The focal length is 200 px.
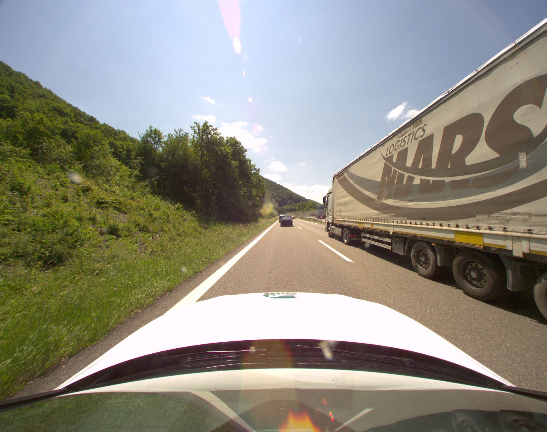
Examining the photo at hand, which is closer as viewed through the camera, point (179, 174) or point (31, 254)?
point (31, 254)

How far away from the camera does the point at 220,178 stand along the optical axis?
83.9 ft

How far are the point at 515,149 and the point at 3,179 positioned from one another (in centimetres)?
1759

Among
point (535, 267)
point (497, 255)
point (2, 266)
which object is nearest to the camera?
point (535, 267)

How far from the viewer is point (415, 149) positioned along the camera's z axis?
5.14 meters

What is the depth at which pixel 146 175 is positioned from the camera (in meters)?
27.7

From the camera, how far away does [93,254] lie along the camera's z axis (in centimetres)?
625

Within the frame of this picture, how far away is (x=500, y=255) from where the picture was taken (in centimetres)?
328

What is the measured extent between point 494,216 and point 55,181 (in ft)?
62.1

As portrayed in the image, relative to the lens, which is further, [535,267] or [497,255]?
[497,255]

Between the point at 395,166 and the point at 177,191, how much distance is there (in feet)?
97.9

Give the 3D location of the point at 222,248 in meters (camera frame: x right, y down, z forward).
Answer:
(-2.40, 1.45, 8.89)

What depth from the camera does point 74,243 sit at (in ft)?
20.4

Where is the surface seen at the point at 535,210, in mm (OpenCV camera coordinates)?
(3447, -58, 2729)

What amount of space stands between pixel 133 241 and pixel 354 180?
1010 centimetres

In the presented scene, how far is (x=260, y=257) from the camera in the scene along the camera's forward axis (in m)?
7.70

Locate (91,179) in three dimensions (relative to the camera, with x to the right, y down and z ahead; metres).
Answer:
(-15.12, -2.81, 16.63)

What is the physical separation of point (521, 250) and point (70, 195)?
1665cm

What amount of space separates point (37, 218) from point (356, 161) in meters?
12.0

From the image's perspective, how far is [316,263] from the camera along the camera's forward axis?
260 inches

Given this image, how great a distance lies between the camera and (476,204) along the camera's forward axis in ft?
11.6

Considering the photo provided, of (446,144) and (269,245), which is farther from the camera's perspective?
(269,245)

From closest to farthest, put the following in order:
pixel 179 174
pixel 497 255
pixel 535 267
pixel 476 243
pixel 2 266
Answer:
1. pixel 535 267
2. pixel 497 255
3. pixel 476 243
4. pixel 2 266
5. pixel 179 174
